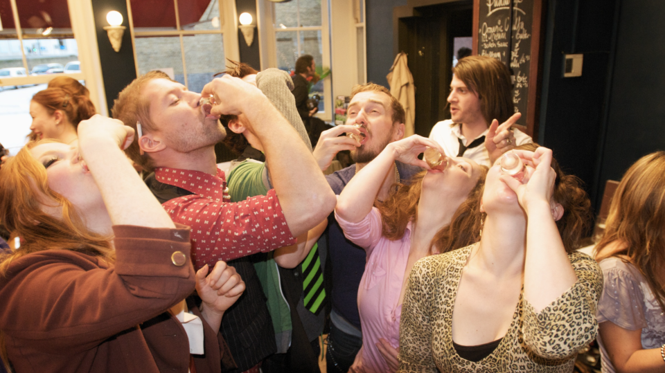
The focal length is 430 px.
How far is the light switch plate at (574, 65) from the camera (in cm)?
308.4
